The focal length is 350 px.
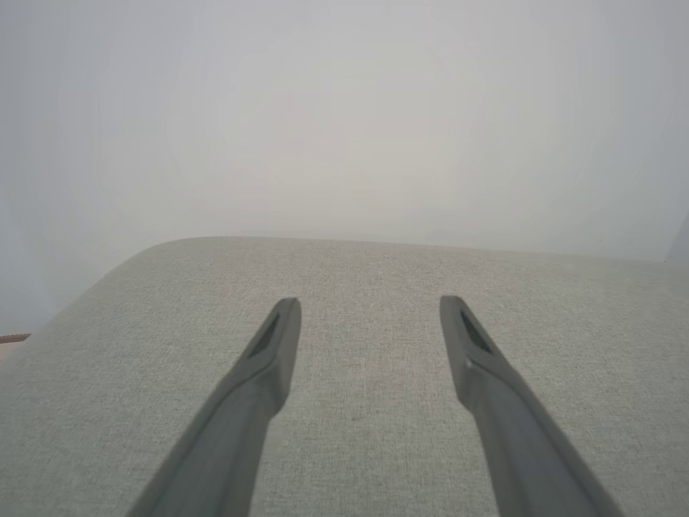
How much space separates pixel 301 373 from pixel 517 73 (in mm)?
583

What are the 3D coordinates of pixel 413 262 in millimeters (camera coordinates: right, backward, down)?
(86, -436, 4)

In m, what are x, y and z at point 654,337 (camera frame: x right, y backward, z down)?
(0.293, -0.303, 0.076)

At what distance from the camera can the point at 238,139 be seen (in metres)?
0.647

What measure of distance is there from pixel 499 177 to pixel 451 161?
101mm

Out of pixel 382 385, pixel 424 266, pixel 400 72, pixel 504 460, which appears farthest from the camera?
pixel 400 72

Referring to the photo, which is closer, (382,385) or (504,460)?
(504,460)

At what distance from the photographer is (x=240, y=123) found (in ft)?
2.076

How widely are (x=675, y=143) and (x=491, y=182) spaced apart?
35.1 cm

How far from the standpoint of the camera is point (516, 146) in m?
0.612

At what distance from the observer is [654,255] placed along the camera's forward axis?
0.692 m

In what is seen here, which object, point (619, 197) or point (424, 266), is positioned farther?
point (619, 197)

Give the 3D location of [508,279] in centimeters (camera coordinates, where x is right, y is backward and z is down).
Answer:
(19.1, -39.6, 2.5)

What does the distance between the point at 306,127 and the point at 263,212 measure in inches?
7.54

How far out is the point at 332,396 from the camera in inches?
10.25

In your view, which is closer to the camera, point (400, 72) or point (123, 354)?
point (123, 354)

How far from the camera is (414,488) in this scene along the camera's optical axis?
0.675 feet

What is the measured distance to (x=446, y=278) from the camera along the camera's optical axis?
396 mm

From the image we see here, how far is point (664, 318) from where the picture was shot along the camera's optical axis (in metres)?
0.329

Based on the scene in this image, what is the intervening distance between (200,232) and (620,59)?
32.94 inches

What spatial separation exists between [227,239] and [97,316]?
0.665 ft

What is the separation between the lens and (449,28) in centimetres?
52.7

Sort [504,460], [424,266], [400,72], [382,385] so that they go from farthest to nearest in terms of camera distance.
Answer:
1. [400,72]
2. [424,266]
3. [382,385]
4. [504,460]
